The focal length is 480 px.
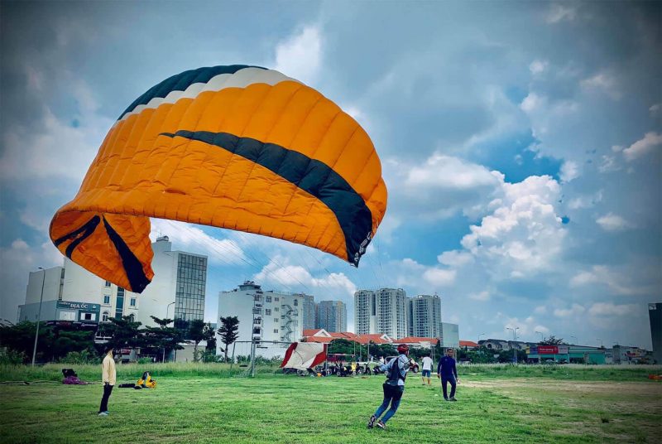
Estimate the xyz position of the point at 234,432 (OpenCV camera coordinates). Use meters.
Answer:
(-1.35, 2.96, 6.69)

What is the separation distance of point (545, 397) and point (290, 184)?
9.74 m

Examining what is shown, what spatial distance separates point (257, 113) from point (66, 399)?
7879 mm

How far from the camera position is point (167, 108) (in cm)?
809

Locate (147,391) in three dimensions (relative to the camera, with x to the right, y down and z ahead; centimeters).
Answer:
(-513, 473, 1331)

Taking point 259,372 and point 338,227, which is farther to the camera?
point 259,372

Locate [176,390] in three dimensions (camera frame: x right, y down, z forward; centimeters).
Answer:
(-444, 484, 1369)

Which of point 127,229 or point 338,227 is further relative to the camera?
point 127,229

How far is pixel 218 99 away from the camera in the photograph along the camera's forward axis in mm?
7820

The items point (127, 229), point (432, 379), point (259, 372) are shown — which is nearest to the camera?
point (127, 229)

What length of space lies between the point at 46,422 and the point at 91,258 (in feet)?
10.7

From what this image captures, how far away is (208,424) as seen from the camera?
7.41 meters

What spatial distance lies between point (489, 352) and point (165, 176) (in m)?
78.0

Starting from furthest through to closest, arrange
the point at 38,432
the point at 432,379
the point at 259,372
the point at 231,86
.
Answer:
1. the point at 259,372
2. the point at 432,379
3. the point at 231,86
4. the point at 38,432

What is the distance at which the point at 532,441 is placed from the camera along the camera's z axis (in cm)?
636

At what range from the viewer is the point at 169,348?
49.4 metres

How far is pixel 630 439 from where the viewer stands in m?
6.70

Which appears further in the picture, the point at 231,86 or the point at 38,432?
the point at 231,86

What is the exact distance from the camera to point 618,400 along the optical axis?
1186 cm

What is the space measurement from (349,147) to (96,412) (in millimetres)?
6486

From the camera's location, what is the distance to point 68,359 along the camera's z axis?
30078mm

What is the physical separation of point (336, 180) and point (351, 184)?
0.96 feet

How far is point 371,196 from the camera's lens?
27.4ft
